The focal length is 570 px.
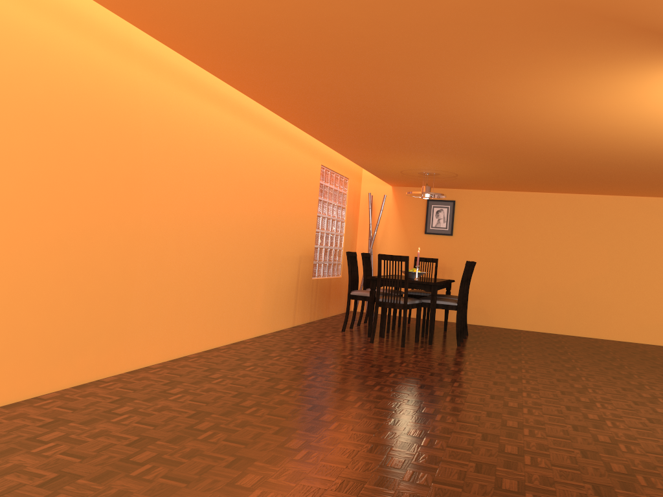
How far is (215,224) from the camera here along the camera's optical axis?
4.17 metres

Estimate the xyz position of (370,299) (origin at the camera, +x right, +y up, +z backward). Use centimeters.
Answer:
(37, -49, -546)

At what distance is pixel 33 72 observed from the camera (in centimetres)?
255

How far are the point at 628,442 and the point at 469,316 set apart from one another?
15.1ft

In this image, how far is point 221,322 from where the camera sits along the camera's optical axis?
4359 millimetres

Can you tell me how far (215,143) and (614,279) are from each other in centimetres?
511

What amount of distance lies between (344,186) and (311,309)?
170 centimetres

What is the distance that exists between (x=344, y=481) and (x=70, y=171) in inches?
76.6

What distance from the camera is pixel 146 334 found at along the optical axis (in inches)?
137

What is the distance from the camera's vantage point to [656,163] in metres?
4.68

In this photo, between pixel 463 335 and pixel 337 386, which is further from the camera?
pixel 463 335

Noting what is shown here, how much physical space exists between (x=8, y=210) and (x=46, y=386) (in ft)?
2.86

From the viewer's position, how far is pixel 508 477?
7.05 feet

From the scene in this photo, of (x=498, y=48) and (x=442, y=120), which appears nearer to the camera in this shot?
(x=498, y=48)

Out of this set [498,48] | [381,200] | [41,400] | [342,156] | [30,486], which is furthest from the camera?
[381,200]

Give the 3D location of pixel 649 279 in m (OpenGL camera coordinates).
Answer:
(3.71, -0.36, -6.69)

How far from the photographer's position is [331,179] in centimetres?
664

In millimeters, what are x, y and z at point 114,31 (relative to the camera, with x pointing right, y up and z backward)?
(-1141, 1141, -3016)

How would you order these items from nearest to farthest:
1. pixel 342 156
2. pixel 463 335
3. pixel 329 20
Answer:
1. pixel 329 20
2. pixel 463 335
3. pixel 342 156

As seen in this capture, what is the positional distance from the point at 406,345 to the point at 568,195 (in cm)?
325

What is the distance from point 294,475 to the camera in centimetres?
201

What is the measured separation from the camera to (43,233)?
8.75 ft

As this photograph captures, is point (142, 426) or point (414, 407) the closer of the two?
point (142, 426)
